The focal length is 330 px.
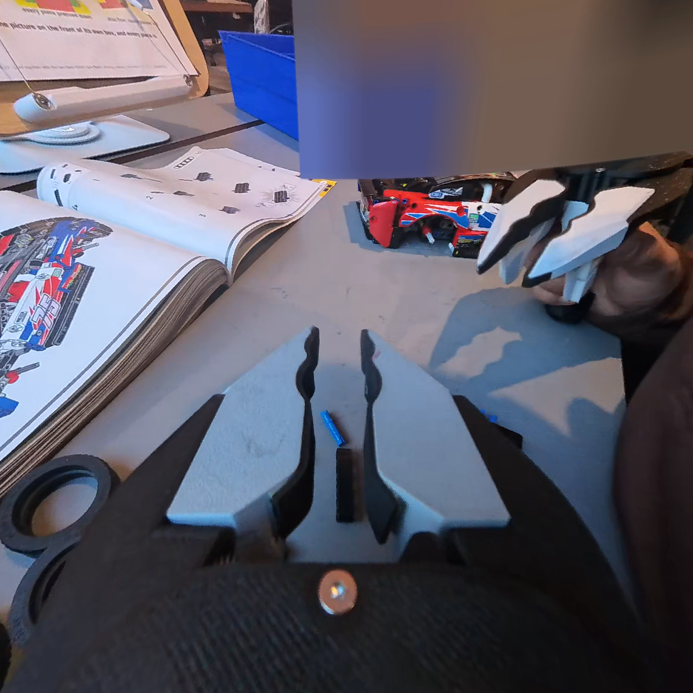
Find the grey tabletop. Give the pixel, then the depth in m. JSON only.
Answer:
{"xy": [374, 275], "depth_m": 0.319}

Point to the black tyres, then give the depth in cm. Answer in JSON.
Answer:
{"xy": [51, 500], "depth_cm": 15.1}

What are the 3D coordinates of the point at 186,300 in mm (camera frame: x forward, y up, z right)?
(229, 31, -112)

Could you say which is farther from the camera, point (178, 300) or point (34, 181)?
point (34, 181)

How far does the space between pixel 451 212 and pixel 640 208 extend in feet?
0.540

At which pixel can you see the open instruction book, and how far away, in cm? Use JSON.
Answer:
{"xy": [127, 292], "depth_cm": 21.1}

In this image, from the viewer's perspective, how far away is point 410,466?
73 mm

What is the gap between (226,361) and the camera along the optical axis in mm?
224

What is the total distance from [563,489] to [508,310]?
0.545ft

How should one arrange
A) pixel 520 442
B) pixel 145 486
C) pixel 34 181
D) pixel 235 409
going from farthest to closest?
pixel 34 181 → pixel 520 442 → pixel 235 409 → pixel 145 486

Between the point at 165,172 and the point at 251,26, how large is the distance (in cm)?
333.3

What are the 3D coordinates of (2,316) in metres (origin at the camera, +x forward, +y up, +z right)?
(0.199, 0.018, -0.211)

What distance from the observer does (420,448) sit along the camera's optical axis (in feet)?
0.253

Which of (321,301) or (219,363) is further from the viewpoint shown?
(321,301)

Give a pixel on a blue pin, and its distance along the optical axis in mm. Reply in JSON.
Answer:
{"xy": [332, 427], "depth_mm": 194}

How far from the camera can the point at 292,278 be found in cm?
29.9

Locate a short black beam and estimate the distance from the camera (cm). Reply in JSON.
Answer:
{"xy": [348, 485], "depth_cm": 16.9}

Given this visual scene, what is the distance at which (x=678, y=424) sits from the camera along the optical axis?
0.174 metres

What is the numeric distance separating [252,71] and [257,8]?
10.080 ft

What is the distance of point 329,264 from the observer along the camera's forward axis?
323 mm

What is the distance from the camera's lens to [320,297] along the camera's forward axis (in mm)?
285

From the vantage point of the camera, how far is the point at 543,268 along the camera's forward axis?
0.613ft
